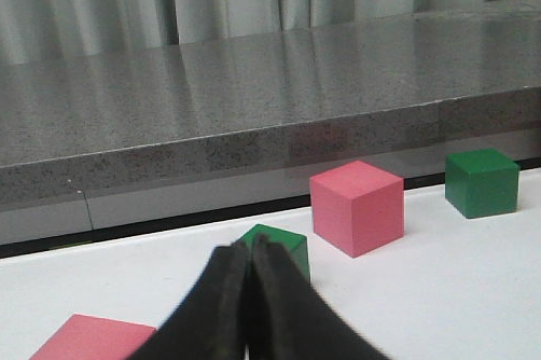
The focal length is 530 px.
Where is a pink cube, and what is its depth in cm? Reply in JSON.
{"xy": [358, 198], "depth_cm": 45.1}
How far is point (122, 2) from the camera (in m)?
1.104
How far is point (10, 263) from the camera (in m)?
0.530
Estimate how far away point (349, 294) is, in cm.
42.5
